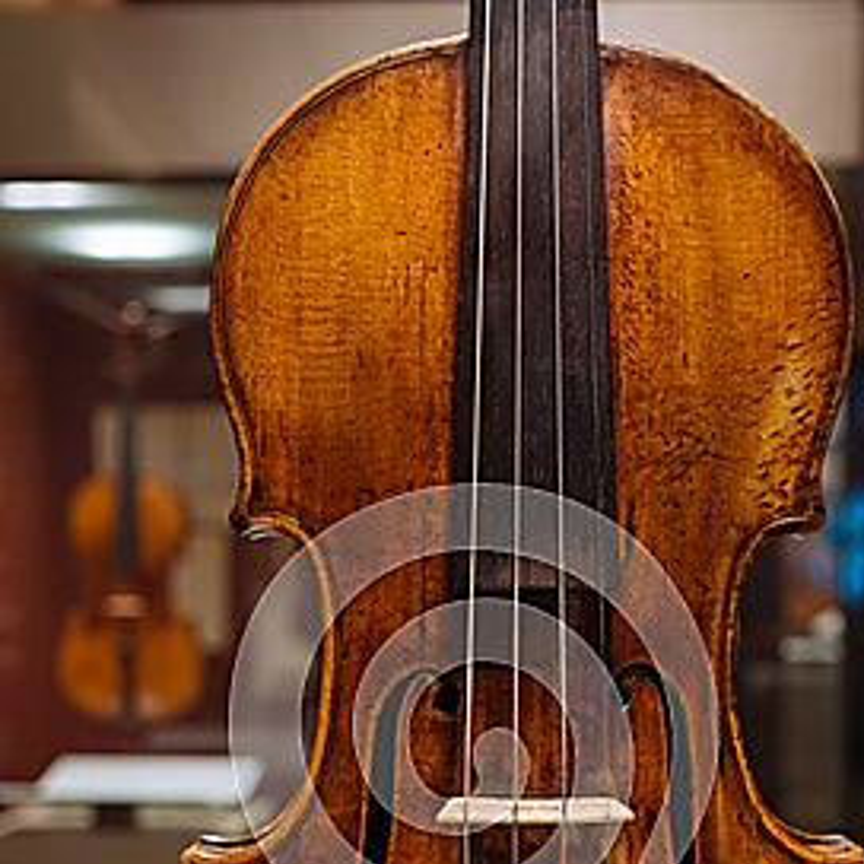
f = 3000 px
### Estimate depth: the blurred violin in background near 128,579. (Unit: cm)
I'd say 413.5 centimeters.

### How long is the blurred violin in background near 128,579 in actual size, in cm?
Around 58.0 centimeters long.

